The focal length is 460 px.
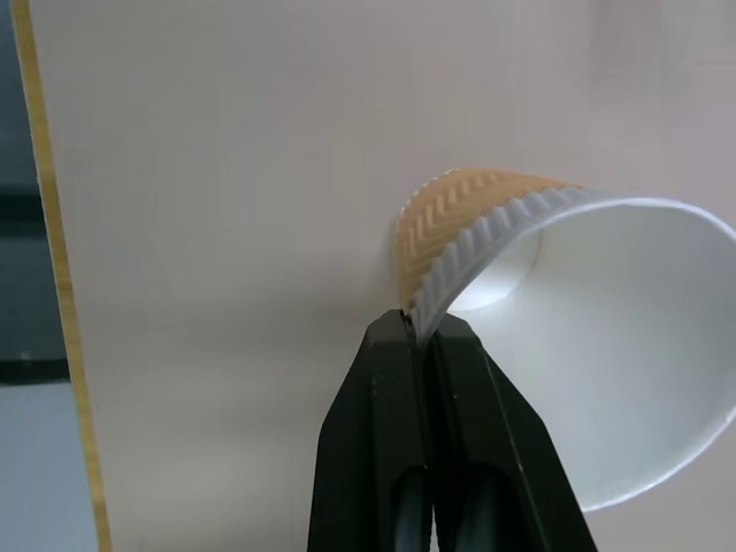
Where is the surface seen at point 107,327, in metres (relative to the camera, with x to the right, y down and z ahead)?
(-0.100, 0.020, 0.177)

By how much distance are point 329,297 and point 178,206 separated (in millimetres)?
69

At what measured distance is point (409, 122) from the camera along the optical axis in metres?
0.174

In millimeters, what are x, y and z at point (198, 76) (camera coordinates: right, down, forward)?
(-55, -67, 151)

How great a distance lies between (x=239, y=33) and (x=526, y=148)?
11.9cm

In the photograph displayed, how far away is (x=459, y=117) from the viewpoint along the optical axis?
0.177 meters

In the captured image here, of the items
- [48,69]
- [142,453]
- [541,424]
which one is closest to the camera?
[541,424]

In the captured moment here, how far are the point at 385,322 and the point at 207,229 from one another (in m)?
0.112

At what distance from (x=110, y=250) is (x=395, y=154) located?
112 mm

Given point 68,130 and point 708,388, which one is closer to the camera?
point 708,388

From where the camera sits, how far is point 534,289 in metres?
0.157

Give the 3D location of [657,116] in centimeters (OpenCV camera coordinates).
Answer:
(13.0, -7.0, 19.8)

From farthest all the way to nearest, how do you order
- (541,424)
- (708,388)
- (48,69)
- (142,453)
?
(142,453) > (48,69) > (708,388) > (541,424)

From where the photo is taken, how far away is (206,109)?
6.10 inches

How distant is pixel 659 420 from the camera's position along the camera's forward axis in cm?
9.6

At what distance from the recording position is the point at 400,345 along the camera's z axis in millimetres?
73

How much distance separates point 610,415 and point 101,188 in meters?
0.169

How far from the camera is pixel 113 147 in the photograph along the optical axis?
0.152 metres

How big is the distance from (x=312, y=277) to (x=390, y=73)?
0.277ft

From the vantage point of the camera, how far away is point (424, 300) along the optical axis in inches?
3.23

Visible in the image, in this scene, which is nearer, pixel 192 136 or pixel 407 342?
pixel 407 342

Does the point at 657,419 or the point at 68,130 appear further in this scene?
the point at 68,130

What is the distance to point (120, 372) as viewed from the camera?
18.5cm
